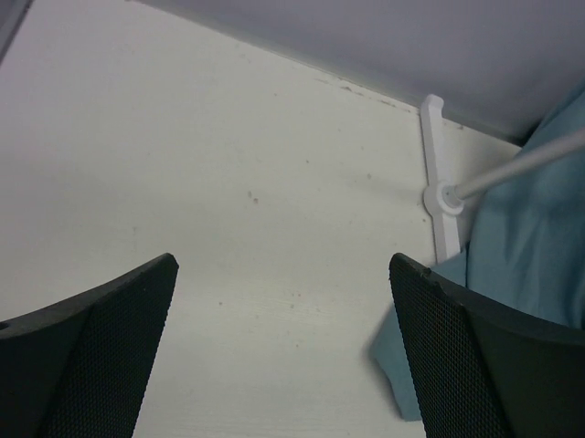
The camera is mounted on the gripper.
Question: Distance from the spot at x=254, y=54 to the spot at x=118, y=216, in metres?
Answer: ~0.305 metres

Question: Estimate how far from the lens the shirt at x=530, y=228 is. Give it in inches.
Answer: The shirt at x=530, y=228 sits about 21.5 inches away.

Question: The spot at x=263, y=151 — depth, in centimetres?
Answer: Roughly 47.5 centimetres.

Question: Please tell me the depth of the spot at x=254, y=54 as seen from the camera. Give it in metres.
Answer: 0.520 metres or so.

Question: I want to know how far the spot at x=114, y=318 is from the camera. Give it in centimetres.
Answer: It's roughly 10.0 centimetres from the lens.

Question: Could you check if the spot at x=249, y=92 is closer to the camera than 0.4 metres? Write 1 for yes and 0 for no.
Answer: 0

